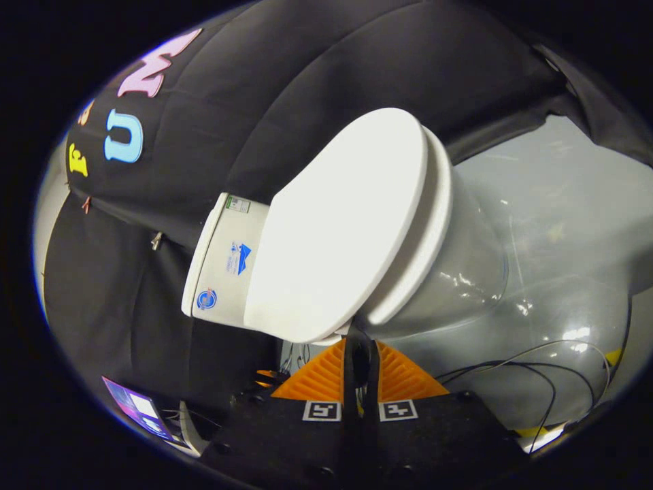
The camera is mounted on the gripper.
Input: Tell me the distance from the camera to the spot at pixel (411,373). Give it in centimetres. Leave out the unit.
Output: 9.3
Input: I'm trying to figure out how much farther back the spot at pixel (494,147) is than the spot at pixel (534,212). Any idea, in centimetres? Leave out the unit.
Output: 11.8
Input: Can you tell how far the tank at (226,258) is from the camera, in centimetres? Leave out the unit.
Output: 51.0
Input: What is the depth value of the spot at pixel (296,359), in centimetres? Leave out the unit.
Output: 116.0
Input: distance between the spot at pixel (232,273) and the tank at (226,258), in centimetres? Leave out the unit.
Output: 4.3
Input: please estimate depth for the spot at pixel (209,120)
Give it in centimetres. Leave out the unit.
Output: 52.1
